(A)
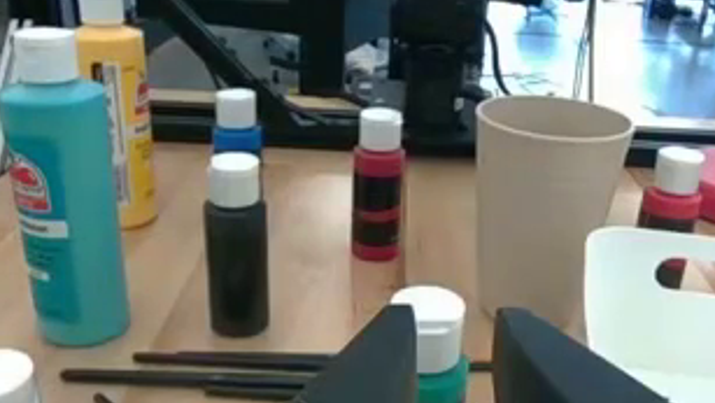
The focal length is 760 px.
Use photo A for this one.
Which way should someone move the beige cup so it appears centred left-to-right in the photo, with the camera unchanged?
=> left
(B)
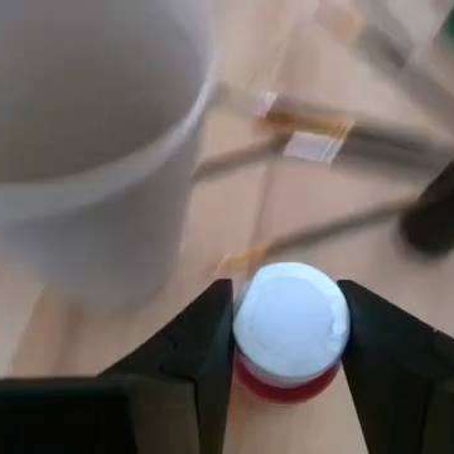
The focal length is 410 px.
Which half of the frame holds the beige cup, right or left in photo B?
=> left
